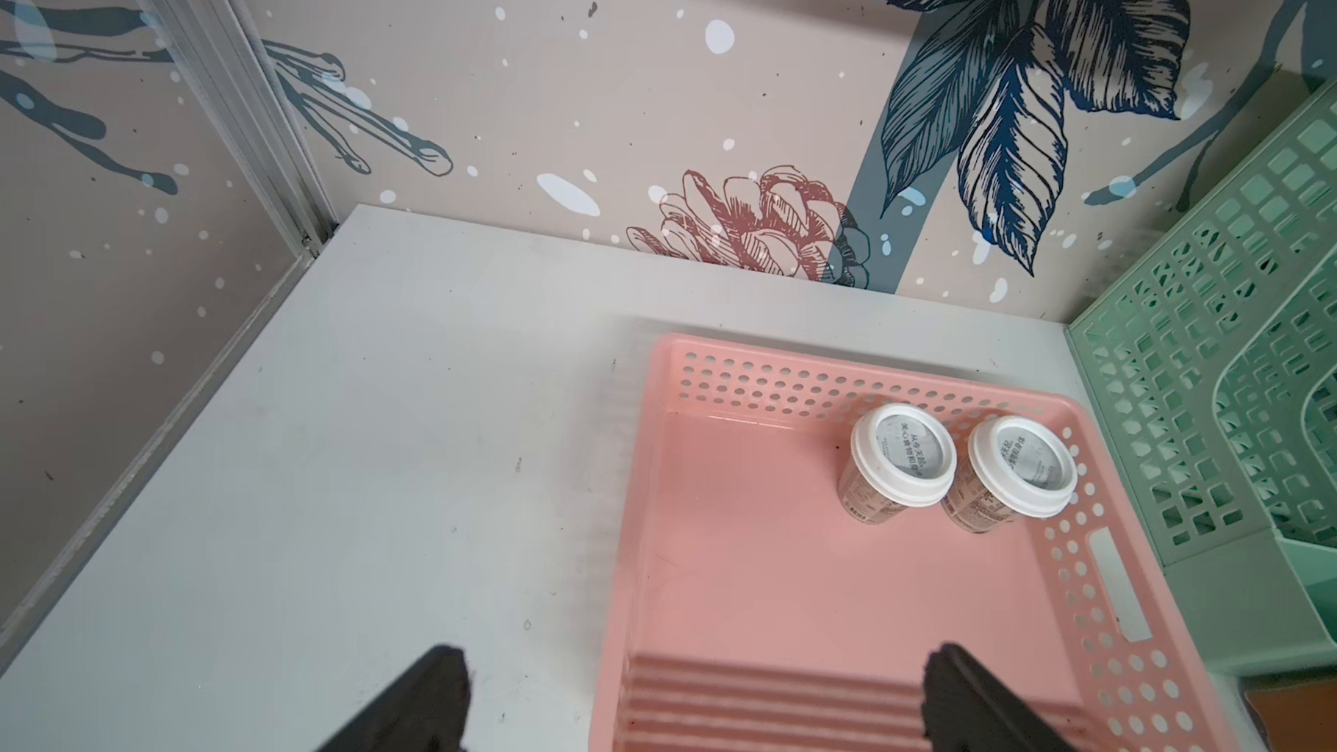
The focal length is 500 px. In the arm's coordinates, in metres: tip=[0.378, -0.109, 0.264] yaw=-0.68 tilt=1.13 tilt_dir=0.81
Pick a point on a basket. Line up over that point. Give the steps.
Basket: at (764, 562)
Going straight down, the gripper lands at: (634, 747)
Error right in the image ≈ 0.088 m
Error up in the image ≈ 0.104 m
Image right, in the arm's axes = (cos(yaw), sin(yaw)) = (cos(-0.68), sin(-0.68)) = (0.778, -0.629)
Image up, in the arm's axes = (-sin(yaw), cos(yaw)) = (0.629, 0.778)
Move = error right × image right + error up × image up = 0.088 × (0.778, -0.629) + 0.104 × (0.629, 0.778) = (0.134, 0.026) m
Goal = tip + move = (0.378, -0.109) + (0.134, 0.026) = (0.512, -0.083) m
Distance to move = √(0.134² + 0.026²) = 0.136 m
Lined up to begin with (within 0.02 m)? 0.136 ≥ 0.02, so no
